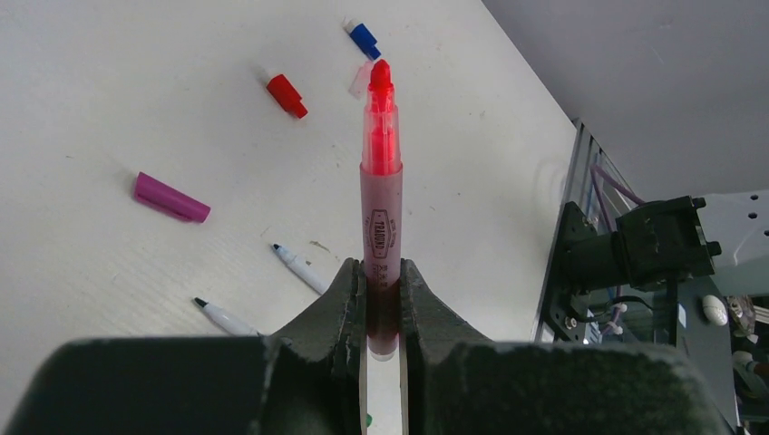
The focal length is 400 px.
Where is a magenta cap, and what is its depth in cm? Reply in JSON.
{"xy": [156, 195], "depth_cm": 21.9}
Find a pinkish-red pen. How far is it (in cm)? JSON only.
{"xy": [380, 163], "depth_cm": 9.5}
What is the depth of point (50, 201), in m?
0.20
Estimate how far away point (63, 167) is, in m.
0.20
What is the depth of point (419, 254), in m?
0.34
